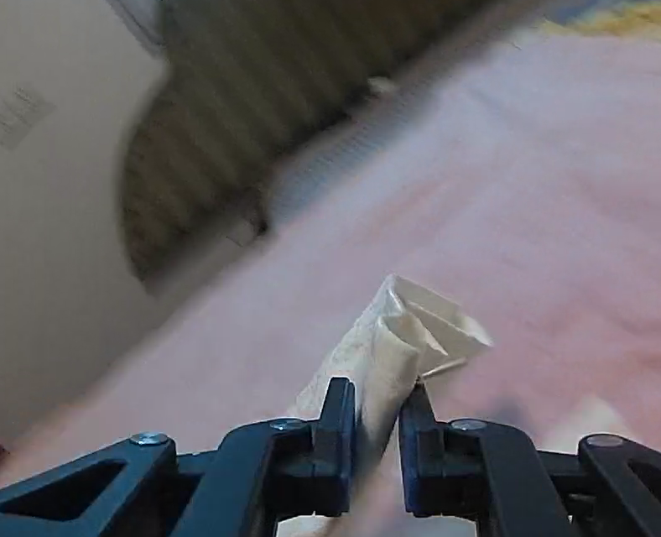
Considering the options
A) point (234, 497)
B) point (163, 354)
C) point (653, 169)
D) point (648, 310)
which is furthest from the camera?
point (163, 354)

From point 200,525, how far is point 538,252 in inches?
13.59

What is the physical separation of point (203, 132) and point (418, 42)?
55.7 cm

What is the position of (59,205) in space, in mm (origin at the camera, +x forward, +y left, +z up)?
(1464, 680, 151)

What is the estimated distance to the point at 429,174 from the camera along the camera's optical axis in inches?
24.11

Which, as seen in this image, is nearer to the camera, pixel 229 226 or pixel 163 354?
pixel 163 354

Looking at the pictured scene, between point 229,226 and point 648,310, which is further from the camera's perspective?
point 229,226

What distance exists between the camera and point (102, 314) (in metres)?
1.55

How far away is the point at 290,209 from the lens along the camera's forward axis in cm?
110.8

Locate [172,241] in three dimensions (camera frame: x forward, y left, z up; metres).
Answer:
(1.497, 0.386, 0.065)

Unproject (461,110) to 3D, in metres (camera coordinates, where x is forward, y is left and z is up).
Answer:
(0.711, -0.153, 0.186)

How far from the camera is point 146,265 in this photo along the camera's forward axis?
59.35 inches

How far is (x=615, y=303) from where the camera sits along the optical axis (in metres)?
0.29

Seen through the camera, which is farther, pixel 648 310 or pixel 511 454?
pixel 648 310

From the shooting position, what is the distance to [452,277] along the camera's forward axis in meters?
0.43

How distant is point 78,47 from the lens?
1.38 metres

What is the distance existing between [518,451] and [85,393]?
1710 mm

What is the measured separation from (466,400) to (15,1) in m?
1.51

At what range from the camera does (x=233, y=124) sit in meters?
1.44

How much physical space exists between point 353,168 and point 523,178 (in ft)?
1.90

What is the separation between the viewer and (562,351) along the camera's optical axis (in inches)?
11.66

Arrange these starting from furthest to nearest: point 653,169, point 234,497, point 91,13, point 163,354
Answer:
point 91,13, point 163,354, point 653,169, point 234,497

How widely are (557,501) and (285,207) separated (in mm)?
1080
